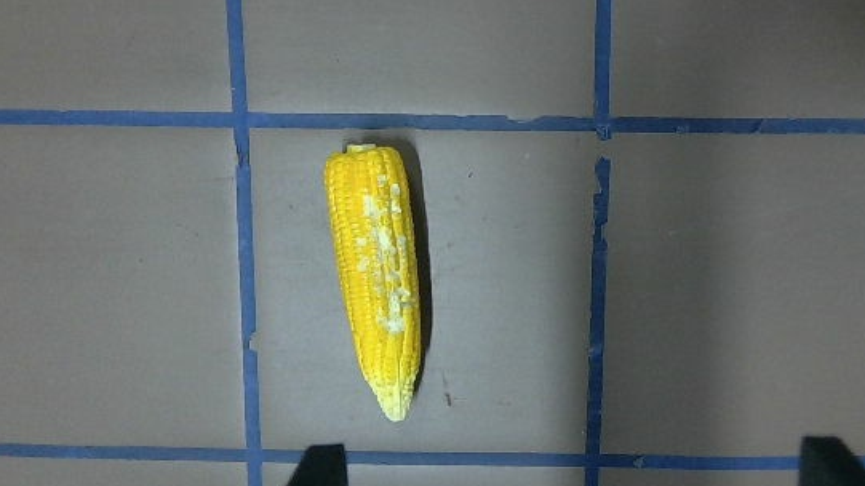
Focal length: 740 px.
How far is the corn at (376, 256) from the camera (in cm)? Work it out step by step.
Actual span ~ 19.0 cm
Edge pixels: (361, 146), (399, 420)
Span in the image = sqrt((399 - 361)**2 + (420 - 146)**2) = 277 px
Distance from the camera = focal length * actual span / span in the image = 740 * 19.0 / 277 = 50.8 cm
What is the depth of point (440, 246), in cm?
50.3
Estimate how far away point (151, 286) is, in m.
0.508
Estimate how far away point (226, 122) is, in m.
0.490
